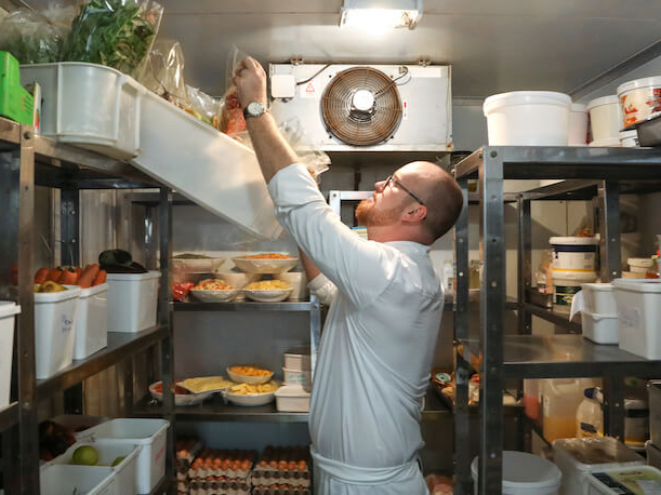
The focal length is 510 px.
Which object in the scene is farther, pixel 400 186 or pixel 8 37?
pixel 400 186

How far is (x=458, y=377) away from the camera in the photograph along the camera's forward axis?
1.87 metres

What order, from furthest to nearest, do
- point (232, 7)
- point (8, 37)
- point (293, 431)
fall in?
point (293, 431) > point (232, 7) > point (8, 37)

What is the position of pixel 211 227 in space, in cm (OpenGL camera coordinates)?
(-77, 13, -326)

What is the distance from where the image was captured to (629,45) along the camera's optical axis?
2331mm

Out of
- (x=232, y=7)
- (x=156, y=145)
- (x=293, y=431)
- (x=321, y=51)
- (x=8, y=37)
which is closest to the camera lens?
(x=8, y=37)

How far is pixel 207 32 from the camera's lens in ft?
7.15

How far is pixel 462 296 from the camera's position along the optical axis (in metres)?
1.89

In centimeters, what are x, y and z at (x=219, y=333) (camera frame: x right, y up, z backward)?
(-71, -55, -323)

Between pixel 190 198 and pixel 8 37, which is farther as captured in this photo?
pixel 190 198

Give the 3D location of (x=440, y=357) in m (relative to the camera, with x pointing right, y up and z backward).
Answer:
(0.72, -0.72, -3.29)

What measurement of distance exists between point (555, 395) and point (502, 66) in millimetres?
1705

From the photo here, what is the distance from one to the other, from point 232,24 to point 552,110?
132 centimetres

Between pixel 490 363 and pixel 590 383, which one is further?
pixel 590 383

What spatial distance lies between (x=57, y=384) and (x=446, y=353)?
8.26 ft

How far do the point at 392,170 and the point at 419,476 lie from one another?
6.27 feet

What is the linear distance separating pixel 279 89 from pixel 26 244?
1663mm

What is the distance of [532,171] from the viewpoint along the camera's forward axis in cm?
174

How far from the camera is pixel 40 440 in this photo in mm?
1714

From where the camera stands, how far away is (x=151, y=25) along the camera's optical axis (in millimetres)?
1415

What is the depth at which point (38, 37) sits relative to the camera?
1.26 m

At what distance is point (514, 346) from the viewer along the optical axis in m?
1.74

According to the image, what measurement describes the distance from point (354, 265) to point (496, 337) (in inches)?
18.8
